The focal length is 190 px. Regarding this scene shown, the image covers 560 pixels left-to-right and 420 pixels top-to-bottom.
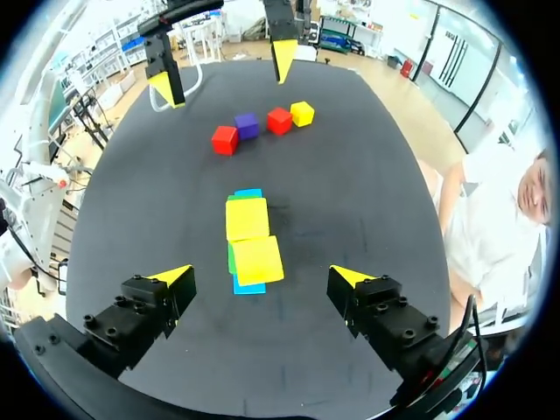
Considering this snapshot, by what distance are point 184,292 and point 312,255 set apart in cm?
15.7

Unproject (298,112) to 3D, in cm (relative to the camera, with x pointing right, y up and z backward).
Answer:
(5.1, 15.1, -27.7)

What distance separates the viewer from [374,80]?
2002 millimetres

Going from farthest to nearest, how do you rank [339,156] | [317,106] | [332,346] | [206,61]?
1. [206,61]
2. [317,106]
3. [339,156]
4. [332,346]

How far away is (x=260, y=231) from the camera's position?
126 mm

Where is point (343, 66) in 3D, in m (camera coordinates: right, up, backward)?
(1.182, 2.163, -2.134)

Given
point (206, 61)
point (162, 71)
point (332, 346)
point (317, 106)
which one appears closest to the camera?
point (162, 71)

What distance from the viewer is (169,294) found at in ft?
0.225

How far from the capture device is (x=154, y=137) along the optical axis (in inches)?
11.39

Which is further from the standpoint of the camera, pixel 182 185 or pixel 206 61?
pixel 206 61

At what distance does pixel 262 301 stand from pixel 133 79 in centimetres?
357.2

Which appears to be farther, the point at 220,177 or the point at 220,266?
the point at 220,177

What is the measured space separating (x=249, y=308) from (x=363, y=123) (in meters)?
0.376

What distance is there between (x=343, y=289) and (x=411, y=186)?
0.285 meters

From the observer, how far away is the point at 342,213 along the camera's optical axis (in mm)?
229

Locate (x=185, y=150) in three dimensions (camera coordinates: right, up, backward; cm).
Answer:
(-13.4, 8.6, -27.2)

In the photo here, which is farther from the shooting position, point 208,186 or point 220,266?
point 208,186

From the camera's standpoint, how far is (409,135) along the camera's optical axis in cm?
147.1

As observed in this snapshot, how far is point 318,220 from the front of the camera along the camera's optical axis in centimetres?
22.5

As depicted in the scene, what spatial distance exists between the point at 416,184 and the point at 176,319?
14.83 inches

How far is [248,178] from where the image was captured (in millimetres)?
250

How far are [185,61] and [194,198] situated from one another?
10.294 ft

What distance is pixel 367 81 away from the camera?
193.1cm
